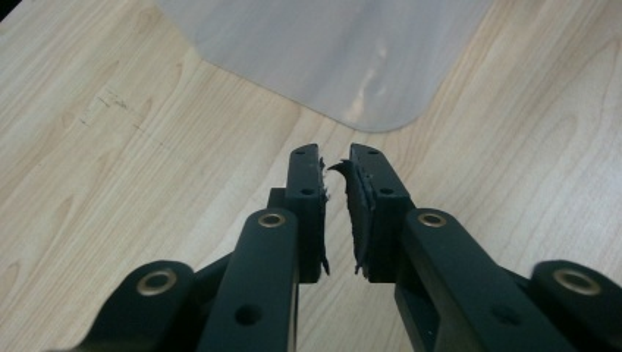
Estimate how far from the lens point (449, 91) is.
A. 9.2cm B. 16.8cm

B

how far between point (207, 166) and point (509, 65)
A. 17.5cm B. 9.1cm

A

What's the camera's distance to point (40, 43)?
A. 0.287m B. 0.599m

A

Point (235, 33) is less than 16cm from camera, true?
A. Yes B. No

B

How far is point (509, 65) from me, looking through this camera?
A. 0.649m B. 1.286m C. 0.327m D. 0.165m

D

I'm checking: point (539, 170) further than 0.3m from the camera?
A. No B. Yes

A

